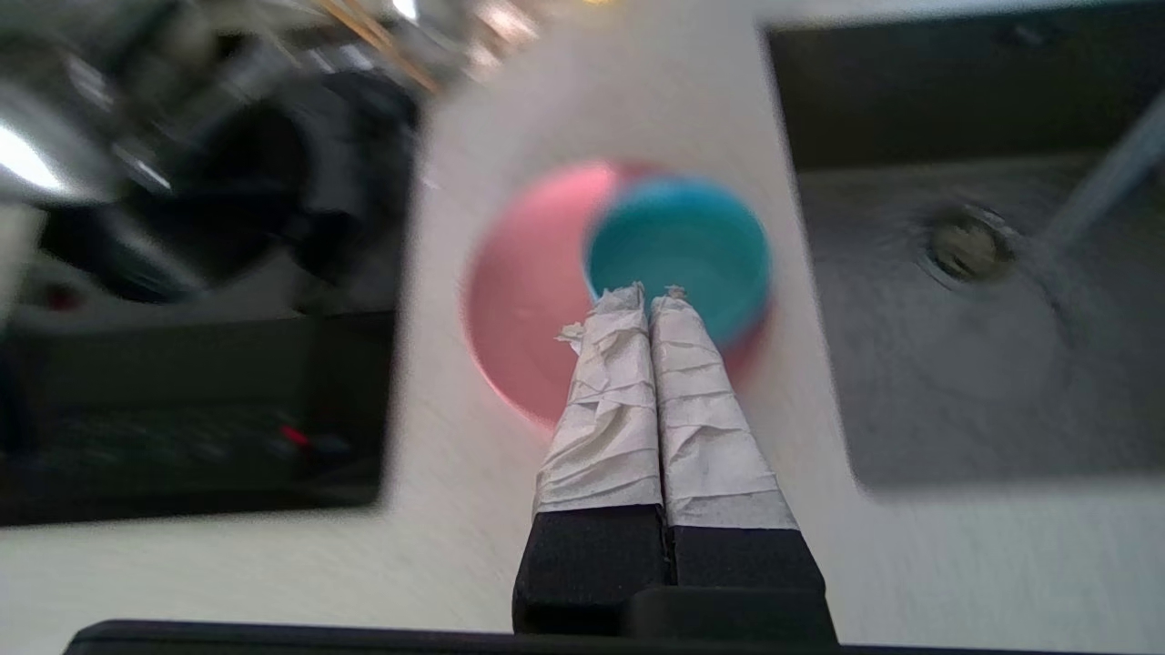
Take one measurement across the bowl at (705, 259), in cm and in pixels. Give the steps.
Physical span ≈ 11.6 cm
Opposite edges: (596, 220), (769, 283)
Apparent span = √((769 − 596)² + (283 − 220)²) = 184 px
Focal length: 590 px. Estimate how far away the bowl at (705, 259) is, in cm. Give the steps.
Depth = focal length × physical span ÷ apparent span = 590 × 11.6 ÷ 184 = 37.2 cm
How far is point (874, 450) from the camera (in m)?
0.374
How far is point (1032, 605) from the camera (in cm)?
33.3
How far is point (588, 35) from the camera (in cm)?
52.7
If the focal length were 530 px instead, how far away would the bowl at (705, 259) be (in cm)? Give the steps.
Depth = focal length × physical span ÷ apparent span = 530 × 11.6 ÷ 184 = 33.4 cm
